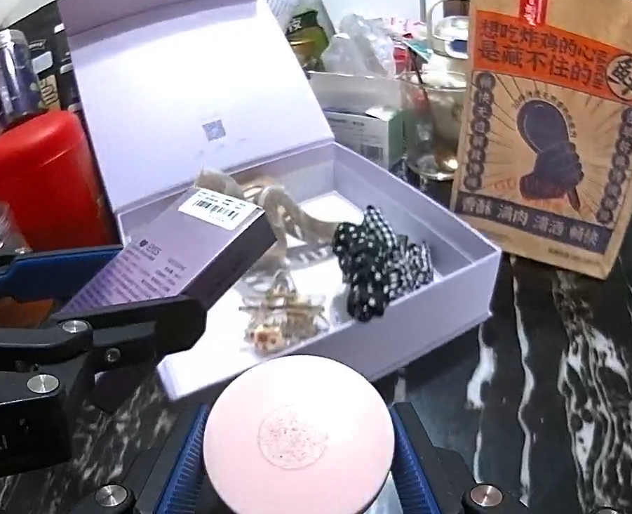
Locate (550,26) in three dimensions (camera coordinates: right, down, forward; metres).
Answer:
(0.163, -0.164, 0.237)

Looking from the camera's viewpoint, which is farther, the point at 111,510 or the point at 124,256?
the point at 124,256

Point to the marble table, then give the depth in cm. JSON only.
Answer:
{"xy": [589, 415], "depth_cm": 22.2}

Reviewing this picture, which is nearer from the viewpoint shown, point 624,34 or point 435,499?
point 435,499

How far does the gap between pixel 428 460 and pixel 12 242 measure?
0.334 m

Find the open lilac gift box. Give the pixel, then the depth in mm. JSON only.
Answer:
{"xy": [456, 302], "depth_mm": 268}

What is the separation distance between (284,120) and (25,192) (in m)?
0.250

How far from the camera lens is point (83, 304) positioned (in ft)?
0.486

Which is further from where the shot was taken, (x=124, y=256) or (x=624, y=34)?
(x=624, y=34)

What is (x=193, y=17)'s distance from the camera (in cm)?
40.8

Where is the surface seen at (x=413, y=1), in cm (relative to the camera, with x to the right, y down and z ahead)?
(23.8, -62.2, 89.9)

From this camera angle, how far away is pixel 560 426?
0.220m

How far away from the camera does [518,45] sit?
0.257 metres

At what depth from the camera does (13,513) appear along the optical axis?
0.623 feet

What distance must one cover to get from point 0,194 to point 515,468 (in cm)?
42.8

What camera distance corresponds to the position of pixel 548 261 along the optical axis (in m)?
0.334

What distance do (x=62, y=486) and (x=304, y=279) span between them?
0.237 meters

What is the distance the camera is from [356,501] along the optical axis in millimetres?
91

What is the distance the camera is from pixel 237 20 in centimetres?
42.1
